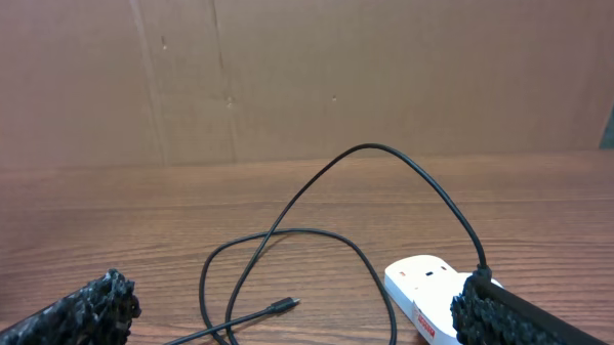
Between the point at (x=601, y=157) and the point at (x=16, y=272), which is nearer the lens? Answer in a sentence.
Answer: For the point at (x=16, y=272) versus the point at (x=601, y=157), closer to the camera is the point at (x=16, y=272).
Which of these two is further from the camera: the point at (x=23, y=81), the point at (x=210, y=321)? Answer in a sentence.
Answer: Of the point at (x=23, y=81) and the point at (x=210, y=321), the more remote from the camera is the point at (x=23, y=81).
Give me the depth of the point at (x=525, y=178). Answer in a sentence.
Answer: Looking through the camera, the point at (x=525, y=178) is about 53.2 centimeters away.
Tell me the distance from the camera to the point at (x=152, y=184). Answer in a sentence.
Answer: From the look of it, the point at (x=152, y=184) is 58.1 centimeters from the camera.
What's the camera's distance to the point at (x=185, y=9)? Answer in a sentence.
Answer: The point at (x=185, y=9) appears at a camera distance of 54.5 centimeters.
